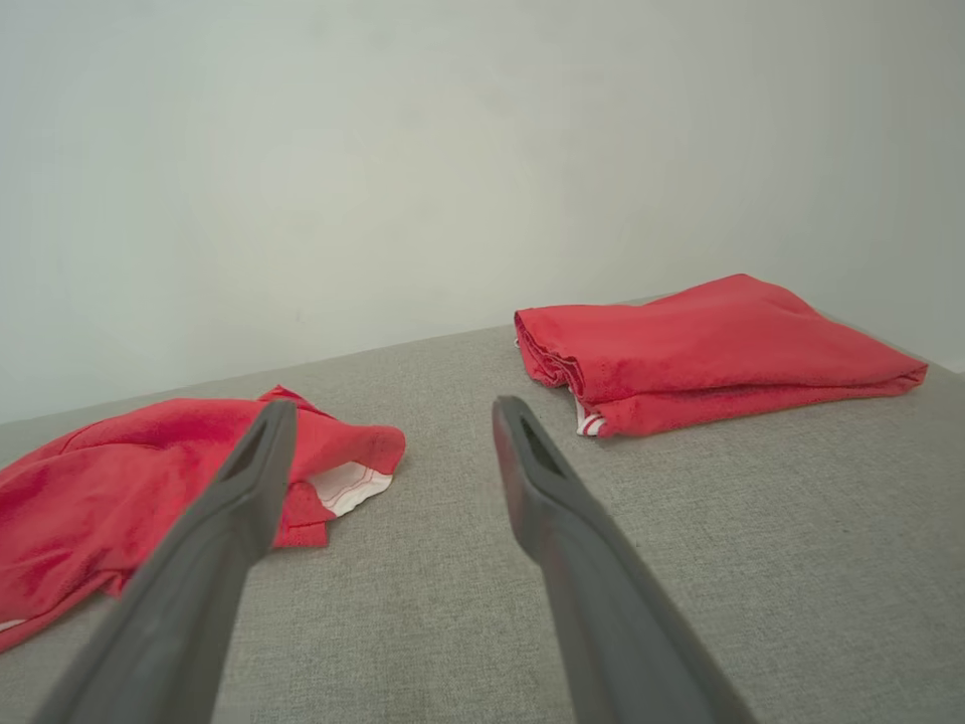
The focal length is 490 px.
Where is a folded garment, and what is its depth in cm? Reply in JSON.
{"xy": [704, 353], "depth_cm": 28.8}
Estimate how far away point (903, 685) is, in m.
0.160
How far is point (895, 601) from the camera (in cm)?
18.2
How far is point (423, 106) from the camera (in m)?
0.533
